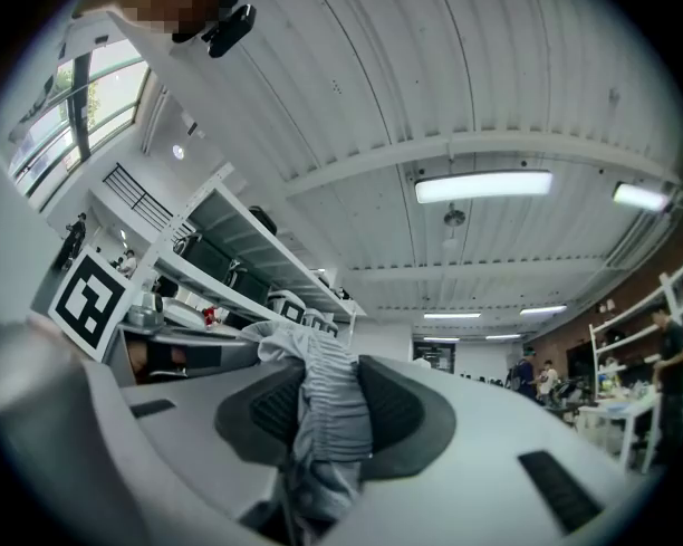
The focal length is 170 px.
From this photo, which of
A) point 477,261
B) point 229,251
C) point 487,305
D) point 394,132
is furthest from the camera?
point 487,305

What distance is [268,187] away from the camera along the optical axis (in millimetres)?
1612

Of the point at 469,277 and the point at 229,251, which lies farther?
the point at 469,277

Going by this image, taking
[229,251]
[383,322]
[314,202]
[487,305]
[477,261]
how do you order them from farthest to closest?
[383,322] → [487,305] → [477,261] → [314,202] → [229,251]

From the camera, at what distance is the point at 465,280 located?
263.5 centimetres

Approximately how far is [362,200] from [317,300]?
49.99 inches

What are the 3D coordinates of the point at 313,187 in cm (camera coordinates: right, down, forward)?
(-29.0, -87.7, 159.0)

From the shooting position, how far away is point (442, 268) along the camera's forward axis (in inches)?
98.04

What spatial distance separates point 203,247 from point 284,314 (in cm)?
74.5

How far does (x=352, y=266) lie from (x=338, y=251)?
0.463 metres

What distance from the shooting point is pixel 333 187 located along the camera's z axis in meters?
1.754

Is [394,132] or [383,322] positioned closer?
[394,132]

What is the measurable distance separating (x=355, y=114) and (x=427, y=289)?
124.78 inches

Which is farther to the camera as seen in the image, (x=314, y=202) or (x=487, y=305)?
(x=487, y=305)

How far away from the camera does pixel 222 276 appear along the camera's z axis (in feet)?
2.667

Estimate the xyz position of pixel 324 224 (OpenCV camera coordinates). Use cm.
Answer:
(-24.5, -68.1, 232.5)

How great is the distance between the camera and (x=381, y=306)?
15.027 feet

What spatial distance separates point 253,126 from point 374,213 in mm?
1623

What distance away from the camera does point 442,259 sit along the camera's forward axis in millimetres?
2399

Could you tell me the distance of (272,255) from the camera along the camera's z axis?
1178 mm

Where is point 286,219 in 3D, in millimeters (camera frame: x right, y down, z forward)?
(-688, -666, 1982)

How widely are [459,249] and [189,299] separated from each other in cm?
697.1

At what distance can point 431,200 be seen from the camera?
1.225m
